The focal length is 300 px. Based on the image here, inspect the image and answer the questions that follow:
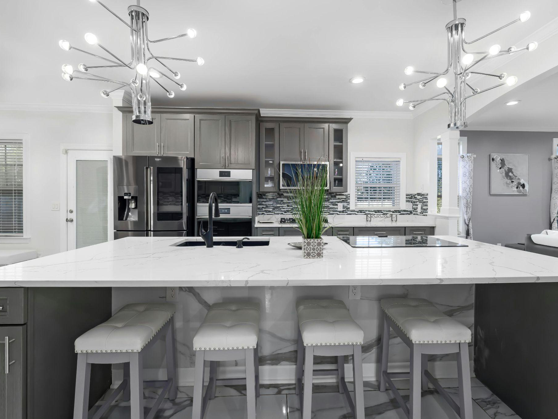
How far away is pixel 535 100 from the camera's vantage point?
13.0 feet

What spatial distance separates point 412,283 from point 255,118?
3.48 meters

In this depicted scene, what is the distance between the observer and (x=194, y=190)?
4.05 m

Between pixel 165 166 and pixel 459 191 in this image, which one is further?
pixel 459 191

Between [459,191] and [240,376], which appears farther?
[459,191]

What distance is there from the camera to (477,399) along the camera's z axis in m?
1.73

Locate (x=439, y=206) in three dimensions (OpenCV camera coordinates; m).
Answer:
(3.00, -0.05, 5.55)

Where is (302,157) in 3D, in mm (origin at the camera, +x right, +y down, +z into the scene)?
(340, -750, 4330)

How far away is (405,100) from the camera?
4.16 m

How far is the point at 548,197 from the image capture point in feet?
18.4

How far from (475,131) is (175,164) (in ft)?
17.7

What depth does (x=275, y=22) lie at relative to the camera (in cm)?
238

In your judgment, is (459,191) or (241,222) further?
(459,191)

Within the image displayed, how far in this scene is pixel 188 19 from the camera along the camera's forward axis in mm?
2373

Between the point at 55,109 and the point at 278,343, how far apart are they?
482cm

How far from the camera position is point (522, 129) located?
5575 millimetres

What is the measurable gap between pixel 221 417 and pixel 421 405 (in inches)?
44.2

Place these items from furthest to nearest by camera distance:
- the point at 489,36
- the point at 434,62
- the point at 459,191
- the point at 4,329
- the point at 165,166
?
the point at 459,191 > the point at 165,166 > the point at 434,62 > the point at 489,36 > the point at 4,329

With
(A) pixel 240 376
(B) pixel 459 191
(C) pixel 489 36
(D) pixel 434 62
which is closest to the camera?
(A) pixel 240 376

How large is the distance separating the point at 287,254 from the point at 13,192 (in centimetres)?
500

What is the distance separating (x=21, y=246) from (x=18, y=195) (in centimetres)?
76

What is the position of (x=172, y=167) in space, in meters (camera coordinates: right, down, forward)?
(-1.33, -0.53, 3.86)

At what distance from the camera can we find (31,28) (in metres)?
2.57
